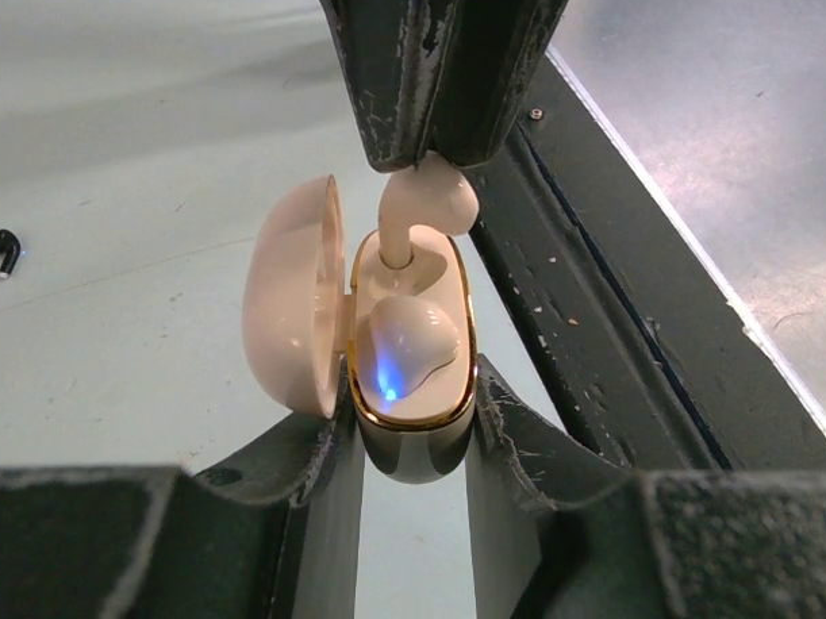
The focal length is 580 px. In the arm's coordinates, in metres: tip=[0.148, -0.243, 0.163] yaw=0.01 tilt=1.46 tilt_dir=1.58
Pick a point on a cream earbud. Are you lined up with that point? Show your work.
Cream earbud: at (429, 199)
Going straight down, the gripper lands at: (421, 369)
Offset right in the image ≈ 0.001 m
Offset up in the image ≈ 0.010 m
Image right, in the arm's axes = (cos(yaw), sin(yaw)) = (cos(0.01), sin(0.01)) = (1.000, 0.010)
Image up, in the arm's axes = (-sin(yaw), cos(yaw)) = (-0.010, 1.000)
Move = offset right * image right + offset up * image up = 0.001 * (1.000, 0.010) + 0.010 * (-0.010, 1.000) = (0.001, 0.010) m
New position = tip + move = (0.148, -0.243) + (0.001, 0.010) = (0.149, -0.233) m
Length of the move = sqrt(0.001^2 + 0.010^2) = 0.010 m
Lined up (within 0.02 m)? 0.010 < 0.02, so yes
